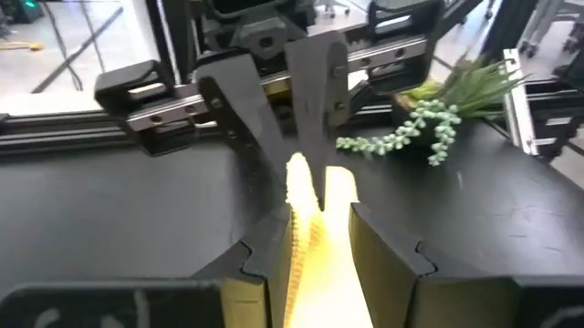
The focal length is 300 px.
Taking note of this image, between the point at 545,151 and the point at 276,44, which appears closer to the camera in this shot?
the point at 276,44

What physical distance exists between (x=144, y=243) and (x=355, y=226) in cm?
24.2

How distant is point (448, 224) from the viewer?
0.976 ft

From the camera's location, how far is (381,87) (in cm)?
19.3

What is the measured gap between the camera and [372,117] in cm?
42.8

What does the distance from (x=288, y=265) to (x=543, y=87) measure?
2.150 ft

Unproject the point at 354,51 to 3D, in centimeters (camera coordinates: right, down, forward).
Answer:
(3.4, -6.6, 16.8)

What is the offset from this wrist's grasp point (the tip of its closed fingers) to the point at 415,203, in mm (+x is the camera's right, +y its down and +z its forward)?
(121, 21, 209)

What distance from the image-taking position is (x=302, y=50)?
5.54 inches

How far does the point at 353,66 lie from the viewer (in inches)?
6.63

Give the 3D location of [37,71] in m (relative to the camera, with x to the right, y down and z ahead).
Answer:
(-2.305, -0.858, 2.622)

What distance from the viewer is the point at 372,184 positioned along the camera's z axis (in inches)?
13.41

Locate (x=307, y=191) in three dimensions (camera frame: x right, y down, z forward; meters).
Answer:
(0.005, 0.010, 0.115)

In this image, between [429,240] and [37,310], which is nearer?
[37,310]

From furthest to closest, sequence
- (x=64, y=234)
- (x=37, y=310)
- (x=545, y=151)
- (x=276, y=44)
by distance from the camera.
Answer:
(x=545, y=151)
(x=64, y=234)
(x=276, y=44)
(x=37, y=310)

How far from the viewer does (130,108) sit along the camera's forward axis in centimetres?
16.8

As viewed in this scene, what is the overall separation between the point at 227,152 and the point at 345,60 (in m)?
0.26

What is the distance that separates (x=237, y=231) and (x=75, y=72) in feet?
10.15

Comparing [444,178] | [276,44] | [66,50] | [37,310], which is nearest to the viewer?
[37,310]

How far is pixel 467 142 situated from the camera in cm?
41.1

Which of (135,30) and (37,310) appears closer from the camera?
(37,310)

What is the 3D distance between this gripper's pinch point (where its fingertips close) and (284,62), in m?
0.10

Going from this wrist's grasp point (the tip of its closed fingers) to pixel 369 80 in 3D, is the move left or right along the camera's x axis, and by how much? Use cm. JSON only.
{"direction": "right", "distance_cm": 3.9}

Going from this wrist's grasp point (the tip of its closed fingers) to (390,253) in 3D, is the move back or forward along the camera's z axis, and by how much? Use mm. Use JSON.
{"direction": "back", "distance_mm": 38}

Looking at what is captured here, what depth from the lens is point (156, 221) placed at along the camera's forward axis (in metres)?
0.29

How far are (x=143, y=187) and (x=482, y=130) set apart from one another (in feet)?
1.53

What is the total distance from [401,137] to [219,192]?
0.23 m
